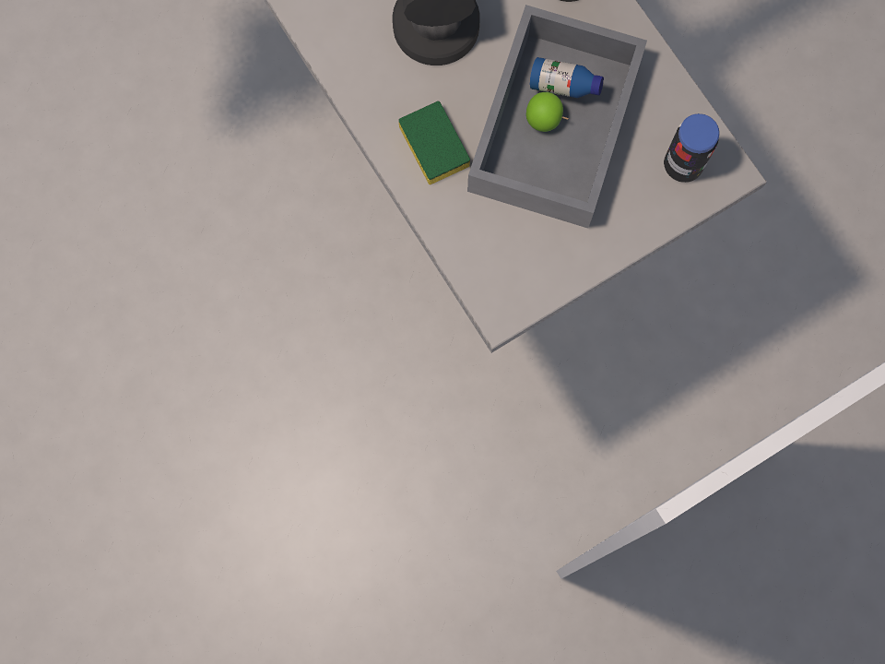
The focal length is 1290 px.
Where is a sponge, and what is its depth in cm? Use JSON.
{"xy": [434, 142], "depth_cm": 203.9}
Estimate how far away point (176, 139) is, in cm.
302.8
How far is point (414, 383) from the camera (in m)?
2.892
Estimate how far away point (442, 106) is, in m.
2.054
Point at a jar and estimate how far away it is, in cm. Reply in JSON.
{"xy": [691, 148], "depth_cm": 192.3}
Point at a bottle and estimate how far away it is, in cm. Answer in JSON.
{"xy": [564, 78], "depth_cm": 201.3}
